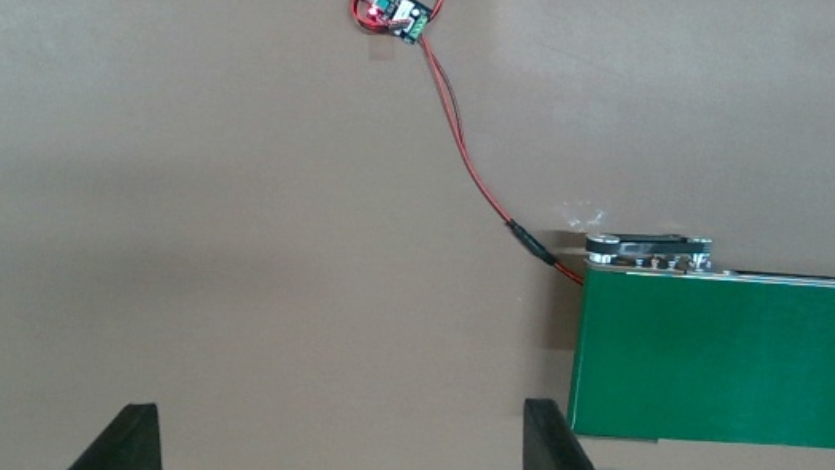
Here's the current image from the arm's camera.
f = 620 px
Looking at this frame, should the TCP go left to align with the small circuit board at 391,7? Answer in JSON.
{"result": false}
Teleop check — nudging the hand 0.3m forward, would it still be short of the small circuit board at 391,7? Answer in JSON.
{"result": true}
